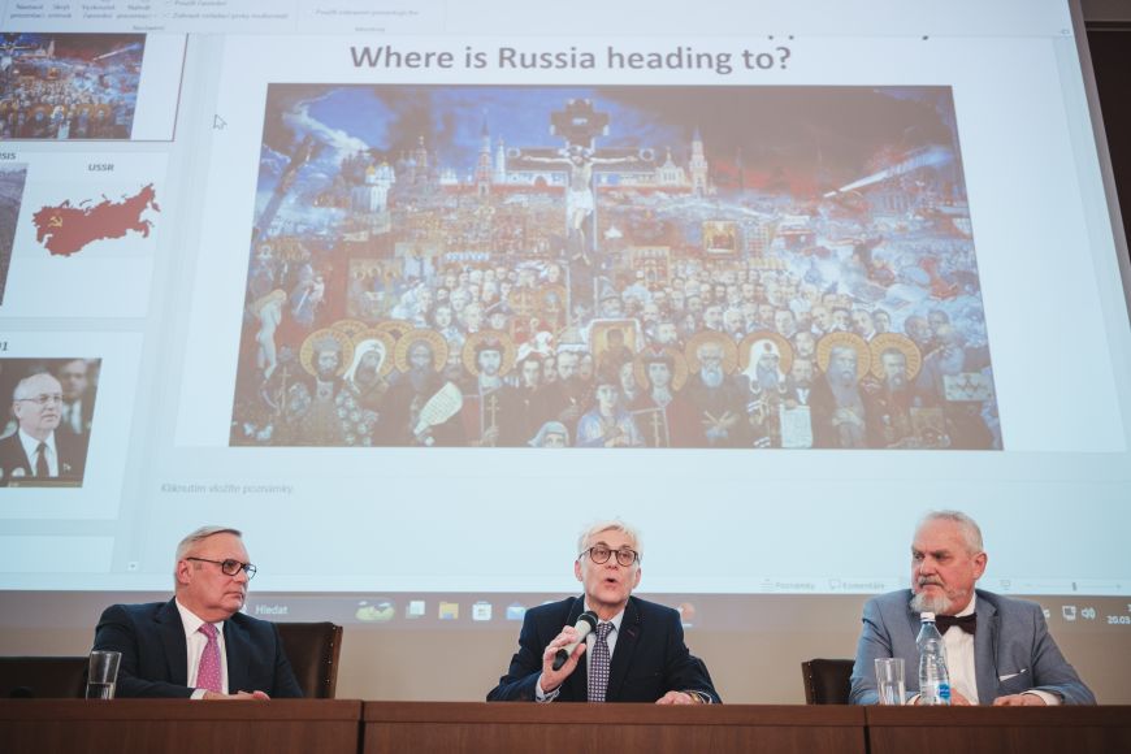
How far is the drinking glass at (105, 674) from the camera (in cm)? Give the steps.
Edge pixels: (105, 650), (100, 699)
Real span ≈ 10.0 cm
Span in pixels = √((105 - 100)² + (699 - 650)²) = 49 px
Focal length ≈ 1020 px
Depth = focal length · real span / span in pixels = 1020 · 10.0 / 49 = 208.2 cm
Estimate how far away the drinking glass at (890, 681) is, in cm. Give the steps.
Edge pixels: (889, 657), (891, 705)
Real span ≈ 9.7 cm
Span in pixels = √((891 - 889)² + (705 - 657)²) = 48 px
Depth = focal length · real span / span in pixels = 1020 · 9.7 / 48 = 206.1 cm
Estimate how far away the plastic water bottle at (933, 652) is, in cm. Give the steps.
Edge pixels: (932, 612), (934, 705)
Real span ≈ 21.2 cm
Span in pixels = √((934 - 932)² + (705 - 612)²) = 93 px
Depth = focal length · real span / span in pixels = 1020 · 21.2 / 93 = 232.5 cm
